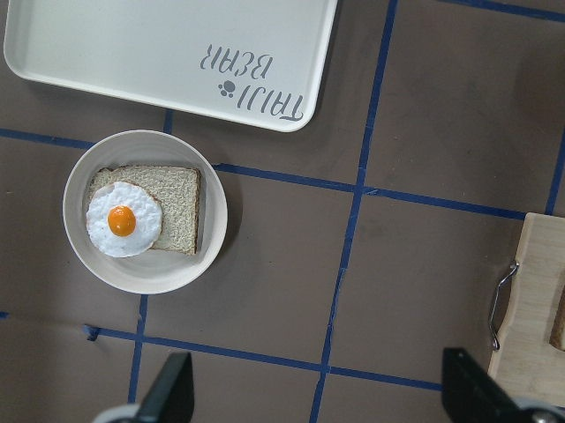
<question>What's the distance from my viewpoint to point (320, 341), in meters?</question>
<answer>0.531m.</answer>
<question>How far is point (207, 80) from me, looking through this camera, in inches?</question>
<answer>19.4in.</answer>
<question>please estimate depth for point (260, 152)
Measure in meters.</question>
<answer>0.504m.</answer>
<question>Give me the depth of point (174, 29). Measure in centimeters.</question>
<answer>48.8cm.</answer>
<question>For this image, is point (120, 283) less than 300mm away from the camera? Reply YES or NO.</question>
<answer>NO.</answer>
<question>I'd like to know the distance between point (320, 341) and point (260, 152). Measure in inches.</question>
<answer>10.1in.</answer>
